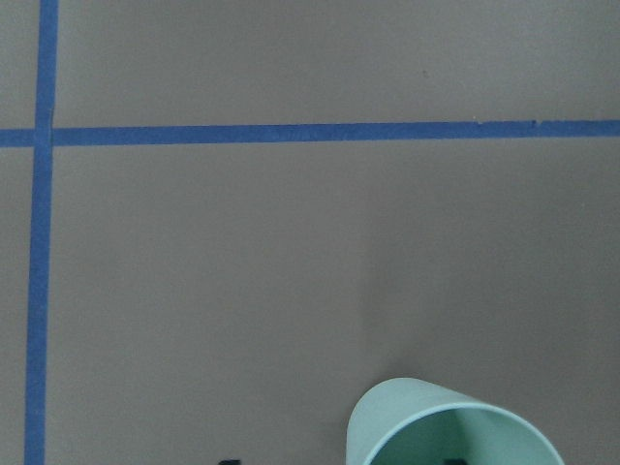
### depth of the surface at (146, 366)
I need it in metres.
0.228 metres

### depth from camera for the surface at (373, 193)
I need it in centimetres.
24.1 centimetres

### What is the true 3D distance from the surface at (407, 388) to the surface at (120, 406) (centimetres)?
14.2 centimetres

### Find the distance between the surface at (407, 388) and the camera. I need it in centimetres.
20.3 centimetres

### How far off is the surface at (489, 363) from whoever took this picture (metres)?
0.235 metres

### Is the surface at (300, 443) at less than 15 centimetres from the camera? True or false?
false

